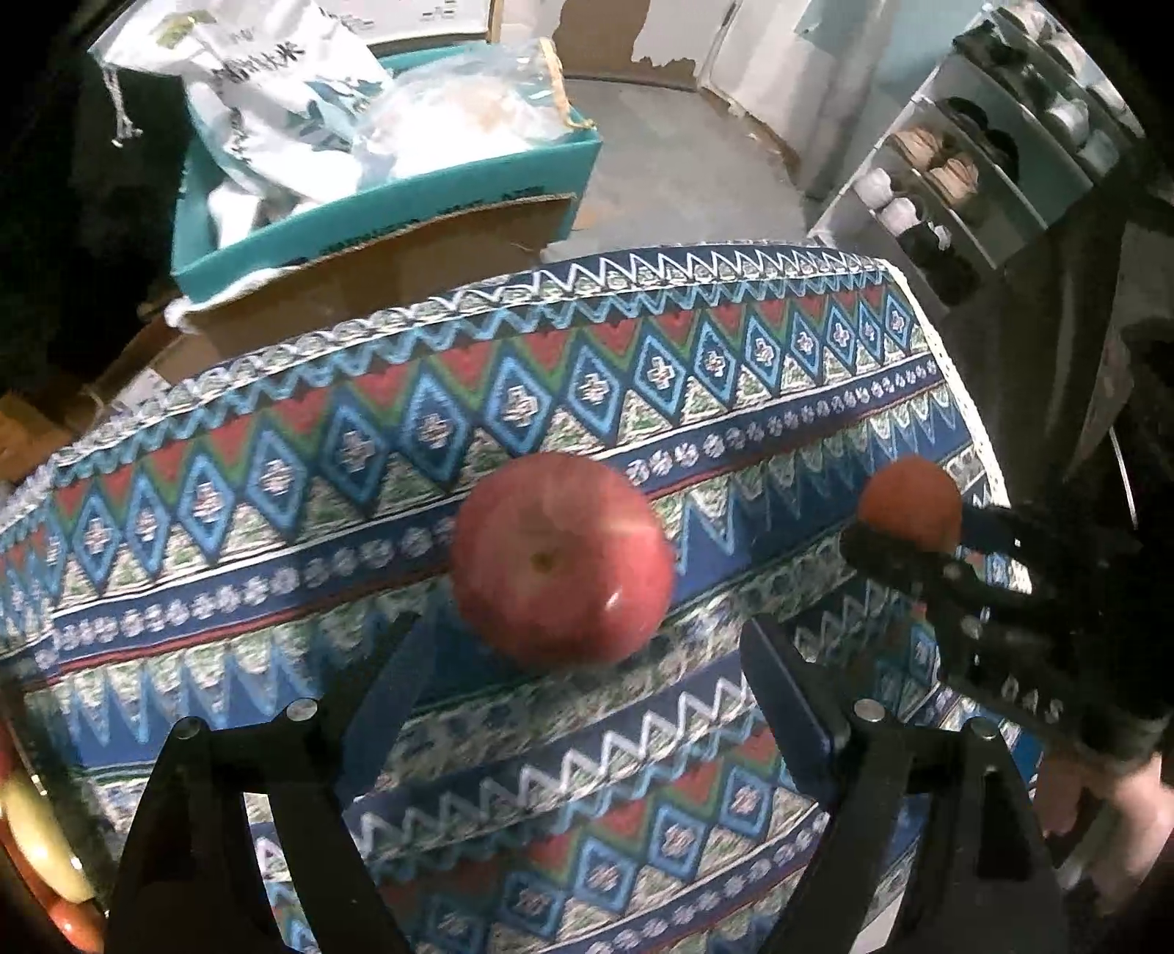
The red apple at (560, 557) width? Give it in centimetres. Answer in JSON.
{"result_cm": 6.9}
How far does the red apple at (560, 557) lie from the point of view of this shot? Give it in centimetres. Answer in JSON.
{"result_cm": 12.4}
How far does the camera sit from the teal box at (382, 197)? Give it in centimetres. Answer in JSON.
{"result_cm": 23.8}
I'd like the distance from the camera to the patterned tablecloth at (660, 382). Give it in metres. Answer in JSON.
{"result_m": 0.211}
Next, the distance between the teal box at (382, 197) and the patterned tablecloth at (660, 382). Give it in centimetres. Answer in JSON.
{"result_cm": 23.3}
